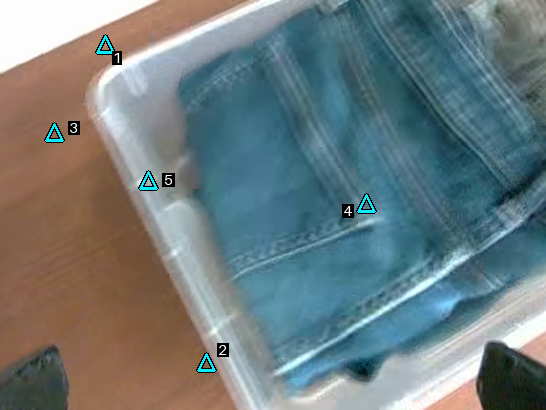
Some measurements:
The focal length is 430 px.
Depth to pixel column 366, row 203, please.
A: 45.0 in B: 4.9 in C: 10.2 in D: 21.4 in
C: 10.2 in
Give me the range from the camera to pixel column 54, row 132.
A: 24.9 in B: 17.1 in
B: 17.1 in
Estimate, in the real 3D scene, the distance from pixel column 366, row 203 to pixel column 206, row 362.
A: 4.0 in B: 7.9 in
B: 7.9 in
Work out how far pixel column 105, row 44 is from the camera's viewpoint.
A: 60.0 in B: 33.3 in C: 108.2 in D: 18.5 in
D: 18.5 in
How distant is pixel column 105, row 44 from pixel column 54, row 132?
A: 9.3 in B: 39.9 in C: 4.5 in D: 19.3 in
C: 4.5 in
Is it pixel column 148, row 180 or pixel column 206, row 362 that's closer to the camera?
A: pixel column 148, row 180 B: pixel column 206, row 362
A: pixel column 148, row 180
